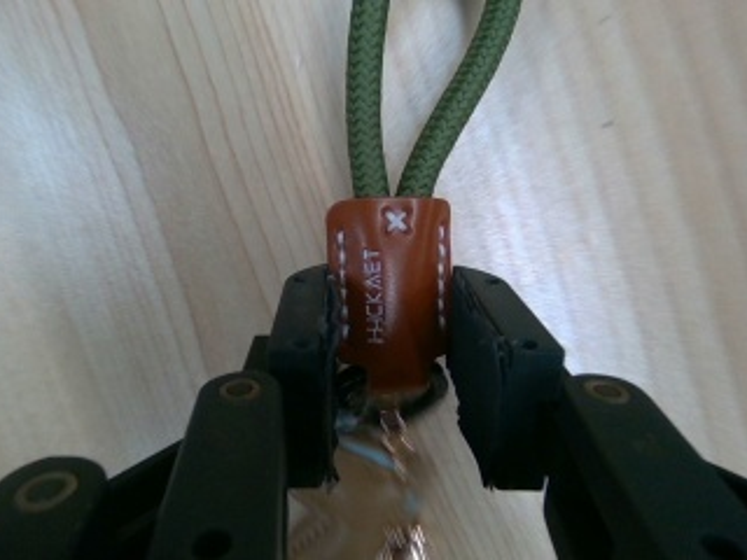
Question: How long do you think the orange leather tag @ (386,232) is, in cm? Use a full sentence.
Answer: The physical length of the orange leather tag @ (386,232) comes to roughly 3.6 centimeters.

